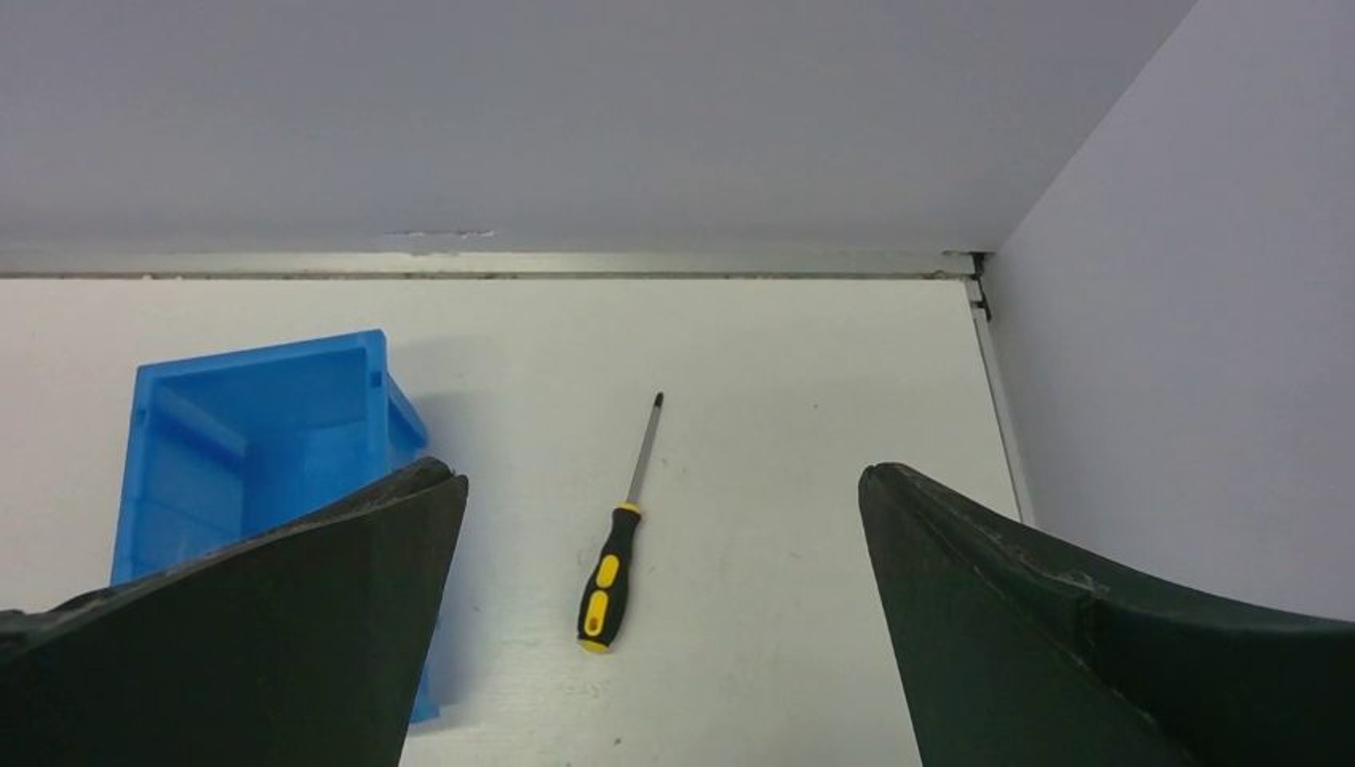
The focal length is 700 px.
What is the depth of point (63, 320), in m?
0.565
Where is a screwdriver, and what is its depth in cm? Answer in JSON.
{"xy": [609, 582], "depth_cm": 47.3}
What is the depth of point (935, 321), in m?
0.605
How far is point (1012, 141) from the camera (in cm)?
51.6
